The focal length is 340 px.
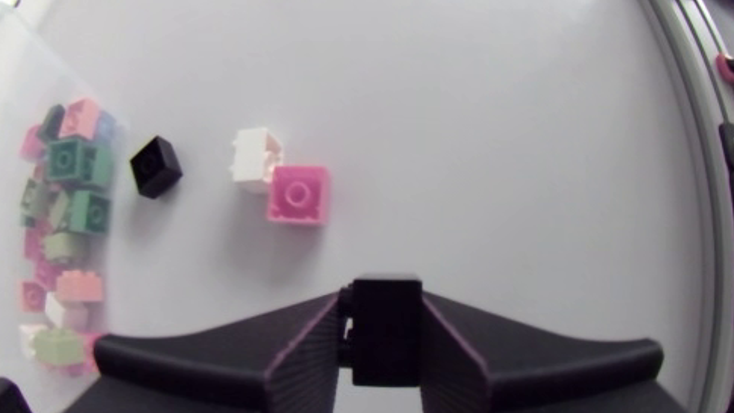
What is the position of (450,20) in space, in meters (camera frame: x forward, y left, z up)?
(0.227, -0.062, 0.141)

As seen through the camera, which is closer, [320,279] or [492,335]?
[492,335]

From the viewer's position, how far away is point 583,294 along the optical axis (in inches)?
7.13

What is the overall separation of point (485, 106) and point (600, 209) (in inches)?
4.12

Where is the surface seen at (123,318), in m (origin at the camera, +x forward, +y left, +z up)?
(0.208, 0.191, -0.087)

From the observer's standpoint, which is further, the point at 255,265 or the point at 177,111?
the point at 177,111

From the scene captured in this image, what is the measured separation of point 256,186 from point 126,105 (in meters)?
0.18

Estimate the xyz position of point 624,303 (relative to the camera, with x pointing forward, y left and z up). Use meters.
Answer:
(0.176, -0.172, -0.065)

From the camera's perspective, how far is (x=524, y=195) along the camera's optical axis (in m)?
0.20

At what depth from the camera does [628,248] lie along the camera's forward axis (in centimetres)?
18.2

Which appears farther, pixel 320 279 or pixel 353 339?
pixel 320 279

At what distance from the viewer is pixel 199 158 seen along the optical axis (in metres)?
0.23

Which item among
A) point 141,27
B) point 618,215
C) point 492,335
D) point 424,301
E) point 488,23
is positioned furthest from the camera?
point 141,27

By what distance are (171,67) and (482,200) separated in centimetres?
27.3

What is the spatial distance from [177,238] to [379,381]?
18.6 centimetres

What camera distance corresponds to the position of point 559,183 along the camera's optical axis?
0.644 feet

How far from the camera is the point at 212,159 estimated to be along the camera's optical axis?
0.22 meters

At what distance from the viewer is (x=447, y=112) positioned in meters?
0.21

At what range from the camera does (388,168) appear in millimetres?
209

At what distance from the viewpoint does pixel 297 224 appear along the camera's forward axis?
0.684 ft

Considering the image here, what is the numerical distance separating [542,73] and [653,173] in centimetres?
11.4

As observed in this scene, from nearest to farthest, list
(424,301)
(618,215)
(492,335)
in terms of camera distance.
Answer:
1. (492,335)
2. (424,301)
3. (618,215)

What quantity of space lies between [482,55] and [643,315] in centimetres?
22.0
